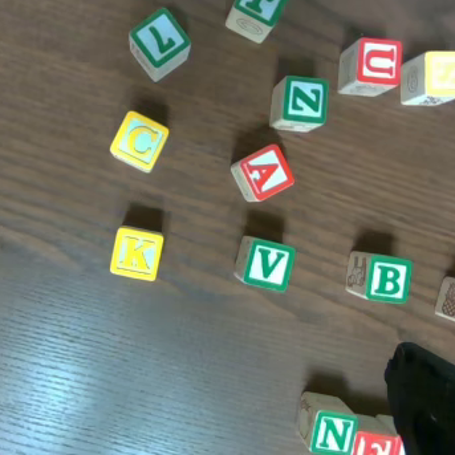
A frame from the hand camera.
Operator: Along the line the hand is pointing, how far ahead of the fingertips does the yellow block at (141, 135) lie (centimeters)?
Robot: About 20.0cm, forward only.
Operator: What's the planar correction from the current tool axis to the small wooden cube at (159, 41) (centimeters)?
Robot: Go 1.0cm left and 5.1cm up.
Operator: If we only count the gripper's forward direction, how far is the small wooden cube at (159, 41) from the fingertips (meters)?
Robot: Roughly 0.226m.
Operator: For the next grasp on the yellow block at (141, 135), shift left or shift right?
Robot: Left, as far as I can tell.
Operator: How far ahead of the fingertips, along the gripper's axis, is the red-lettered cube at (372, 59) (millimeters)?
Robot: Close to 233mm.
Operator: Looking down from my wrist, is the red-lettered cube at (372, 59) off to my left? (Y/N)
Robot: N
